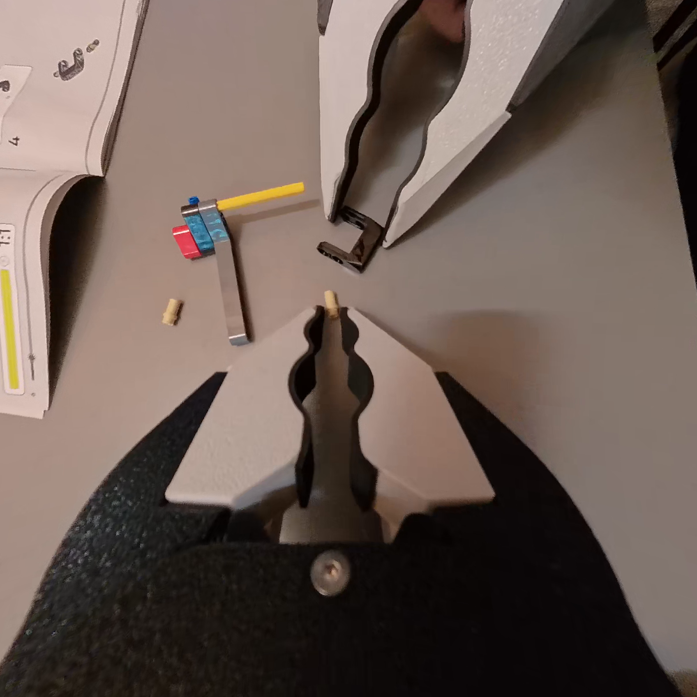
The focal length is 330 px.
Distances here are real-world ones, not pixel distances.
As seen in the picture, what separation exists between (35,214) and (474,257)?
0.20 meters

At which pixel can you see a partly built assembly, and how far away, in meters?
[212, 233], 0.151 meters

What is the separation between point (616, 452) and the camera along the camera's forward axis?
0.14 m

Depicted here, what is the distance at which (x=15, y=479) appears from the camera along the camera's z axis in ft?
0.48

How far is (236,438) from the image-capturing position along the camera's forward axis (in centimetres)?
7.5

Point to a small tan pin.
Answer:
[329,302]

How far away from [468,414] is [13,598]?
8.07 inches

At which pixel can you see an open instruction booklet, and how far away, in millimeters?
(24, 122), 167 millimeters

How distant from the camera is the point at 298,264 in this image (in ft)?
0.52

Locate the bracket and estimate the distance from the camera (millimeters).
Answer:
(342, 257), 155 millimeters

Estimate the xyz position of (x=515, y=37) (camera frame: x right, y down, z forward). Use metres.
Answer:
(0.051, -0.096, 0.104)

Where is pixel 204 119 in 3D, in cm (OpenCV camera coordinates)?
(-7.9, -12.4, 17.4)

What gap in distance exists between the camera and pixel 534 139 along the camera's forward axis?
166mm

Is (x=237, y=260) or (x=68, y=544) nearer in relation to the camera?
(x=68, y=544)

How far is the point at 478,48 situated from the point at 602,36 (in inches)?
4.98

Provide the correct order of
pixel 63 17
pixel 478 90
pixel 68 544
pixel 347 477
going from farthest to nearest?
pixel 63 17
pixel 347 477
pixel 478 90
pixel 68 544

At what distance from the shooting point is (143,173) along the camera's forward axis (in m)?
0.17

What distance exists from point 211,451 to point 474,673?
0.188 ft

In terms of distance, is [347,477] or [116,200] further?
[116,200]

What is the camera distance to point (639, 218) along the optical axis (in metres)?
0.16

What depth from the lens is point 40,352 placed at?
5.79 inches
